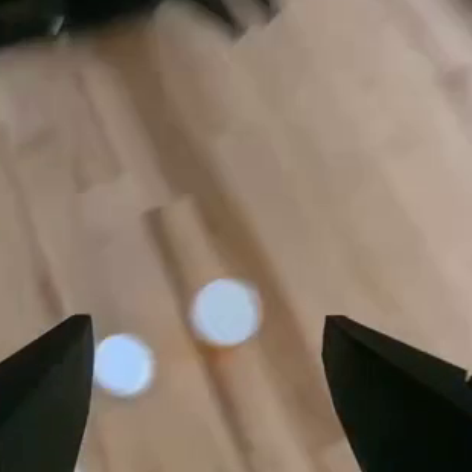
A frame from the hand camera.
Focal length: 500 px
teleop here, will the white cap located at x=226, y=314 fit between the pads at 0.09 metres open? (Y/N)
Y
